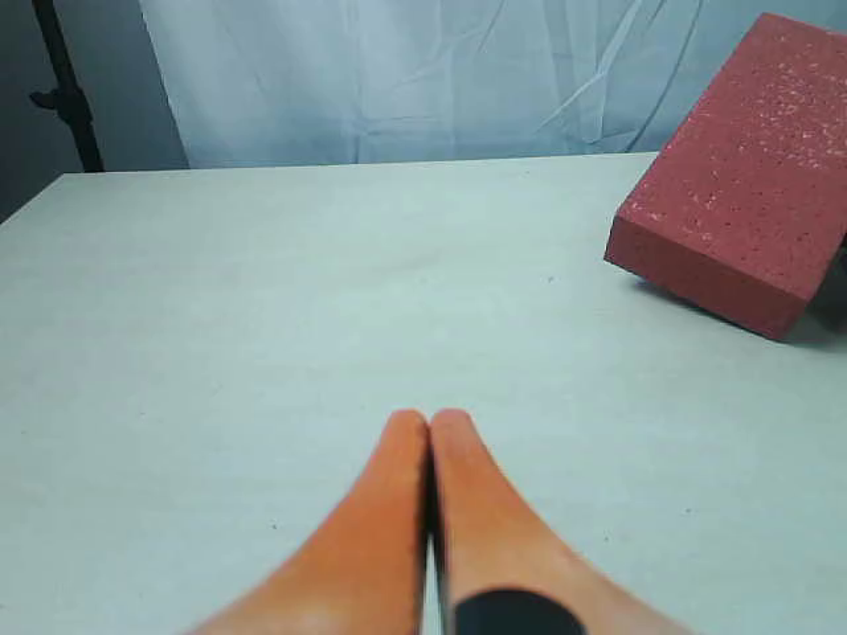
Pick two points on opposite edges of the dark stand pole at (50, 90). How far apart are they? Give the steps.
True span ≈ 5.2 cm
Endpoints: (30, 98), (77, 82)
Span in pixels = sqrt((77 - 30)^2 + (98 - 82)^2) = 50 px
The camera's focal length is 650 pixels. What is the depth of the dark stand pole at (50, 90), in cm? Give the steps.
Depth = focal length * true span / span in pixels = 650 * 5.2 / 50 = 67.6 cm
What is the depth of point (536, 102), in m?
0.685
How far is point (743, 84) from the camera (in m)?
0.450
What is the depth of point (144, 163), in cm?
76.1
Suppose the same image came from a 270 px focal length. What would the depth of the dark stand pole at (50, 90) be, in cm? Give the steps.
Depth = focal length * true span / span in pixels = 270 * 5.2 / 50 = 28.1 cm
